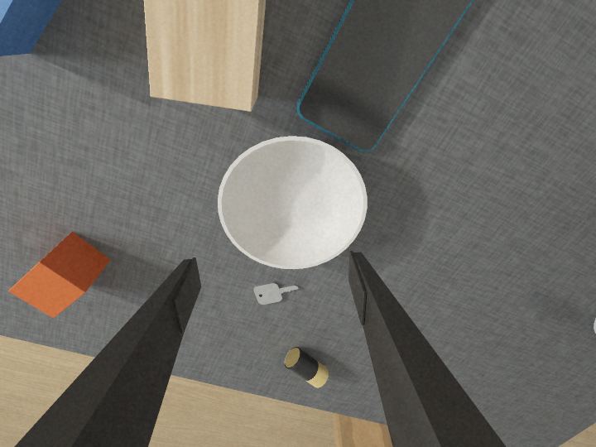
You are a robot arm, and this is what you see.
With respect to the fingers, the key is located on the left.
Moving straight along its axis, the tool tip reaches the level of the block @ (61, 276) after ten centimetres.
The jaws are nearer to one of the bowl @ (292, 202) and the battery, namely the bowl.
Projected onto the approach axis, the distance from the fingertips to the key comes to fourteen centimetres.
